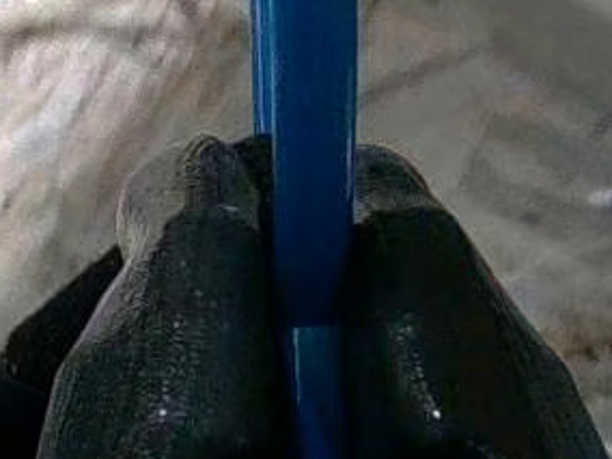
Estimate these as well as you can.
In this picture, how far from the camera is the spot at (54, 164) in inches? Use a full sentence.
The camera sees the spot at (54, 164) at a depth of 37.6 in.
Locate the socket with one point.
I don't see the socket anywhere in the frame.
how far away is the blue bar from the camera in this shot
Measure in inches. Use a full sentence.
The distance between the lens and the blue bar is 2.7 in.
